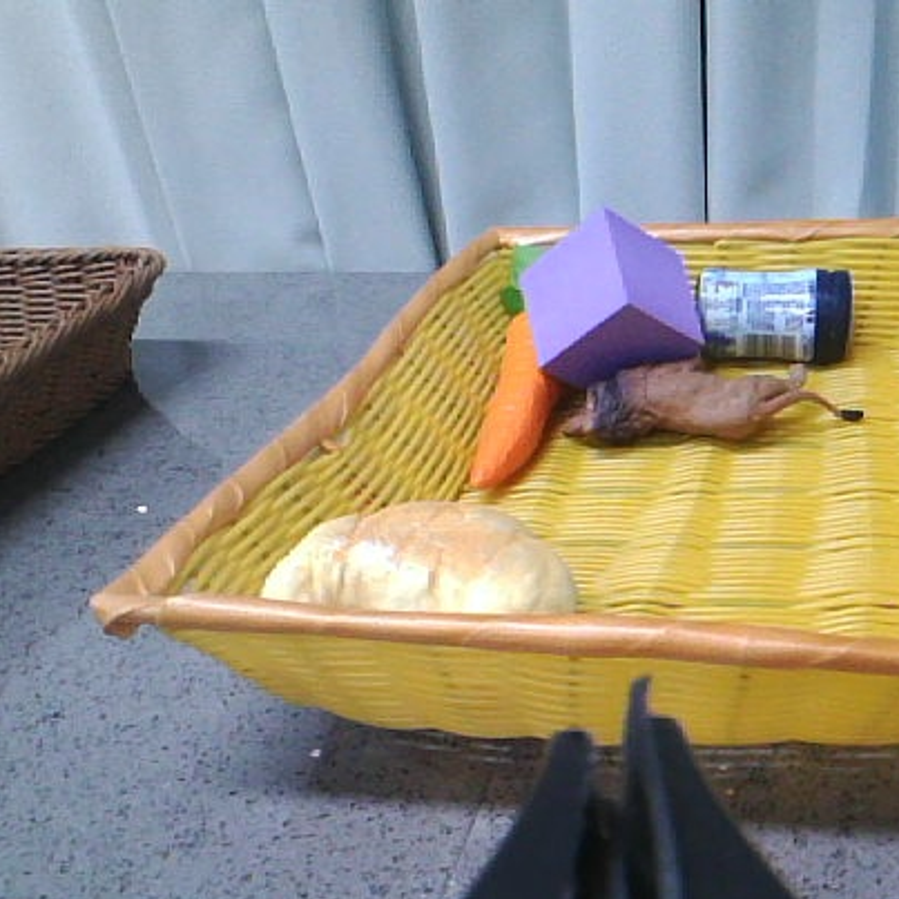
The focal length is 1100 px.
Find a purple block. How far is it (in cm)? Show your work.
Position in the image: (607, 295)
Edge pixels: (531, 315), (686, 271)
Apparent span = √((686 − 531)² + (315 − 271)²) = 161 px
True span ≈ 7.9 cm
Depth = focal length × true span / apparent span = 1100 × 7.9 / 161 = 54.0 cm
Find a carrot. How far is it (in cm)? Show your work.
Position in the image: (523, 402)
Edge pixels: (491, 397), (549, 412)
Apparent span = √((549 − 491)² + (412 − 397)²) = 60 px
True span ≈ 2.8 cm
Depth = focal length × true span / apparent span = 1100 × 2.8 / 60 = 51.3 cm
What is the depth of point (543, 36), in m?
0.708
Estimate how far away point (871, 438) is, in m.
0.504
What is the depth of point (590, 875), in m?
0.087
